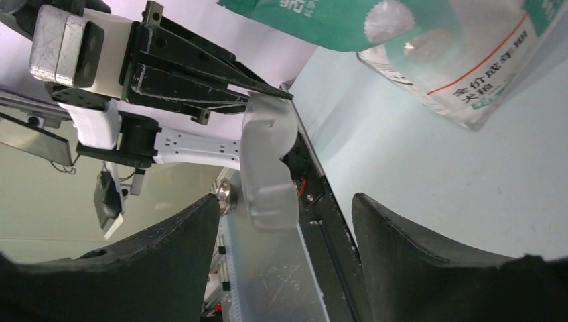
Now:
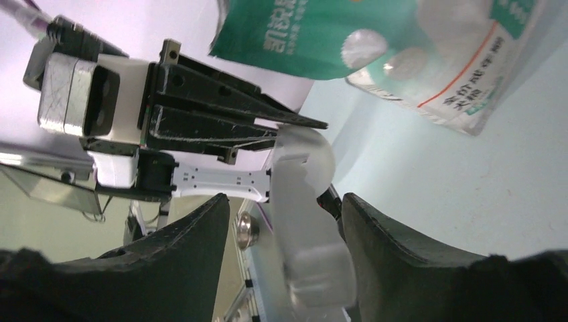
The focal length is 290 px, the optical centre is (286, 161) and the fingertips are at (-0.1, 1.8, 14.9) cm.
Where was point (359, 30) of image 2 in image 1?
[387, 1]
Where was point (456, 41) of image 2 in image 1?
[484, 28]
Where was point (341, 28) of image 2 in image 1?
out of view
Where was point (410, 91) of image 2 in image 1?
[425, 76]
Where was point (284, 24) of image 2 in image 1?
out of view
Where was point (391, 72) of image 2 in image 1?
[411, 53]
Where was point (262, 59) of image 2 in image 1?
[276, 17]
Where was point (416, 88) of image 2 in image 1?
[431, 74]
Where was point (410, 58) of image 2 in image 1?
[435, 40]
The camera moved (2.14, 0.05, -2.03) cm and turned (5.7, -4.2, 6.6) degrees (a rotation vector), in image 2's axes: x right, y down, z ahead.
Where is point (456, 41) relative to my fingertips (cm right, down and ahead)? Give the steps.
Same point in image 1: (484, 28)
Lens distortion: small
Without the rotation = (484, 28) rotated by (-5.7, 4.2, -6.6) degrees = (491, 33)
Disparity in x = 491 − 456 = 35 px
Pixels from centre = 491 − 286 = 205 px
Depth = (focal length × move right − pixels from centre × move ahead) ÷ disparity = (290 × 2.14 − 205 × (-2.03)) ÷ 35 = (620.6 − (-416.15)) ÷ 35 = 1036.75 ÷ 35 = 29.6 cm
Right of the camera ≈ 17.6 cm
Down from the camera ≈ -12.5 cm
From the fingertips = (right, down, depth) − fingertips = (17.6, -12.5, 29.6) − (-0.1, 1.8, 14.9) = (17.7, -14.3, 14.7) cm
Is that point where the fingertips would close? no
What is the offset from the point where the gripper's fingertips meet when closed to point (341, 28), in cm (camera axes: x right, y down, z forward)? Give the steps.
Same point in image 1: out of view, so can't triangulate
Estimated depth ≈ 27.3 cm
Right of the camera = (x − centre x) × depth ÷ focal length = (341 − 286) × 27.3 ÷ 290 = 5.2 cm
Down from the camera = (y − centre y) × depth ÷ focal length = (28 − 161) × 27.3 ÷ 290 = -12.5 cm
From the fingertips = (right, down, depth) − fingertips = (5.2, -12.5, 27.3) − (-0.1, 1.8, 14.9) = (5.3, -14.3, 12.4) cm
Is that point where the fingertips would close? no
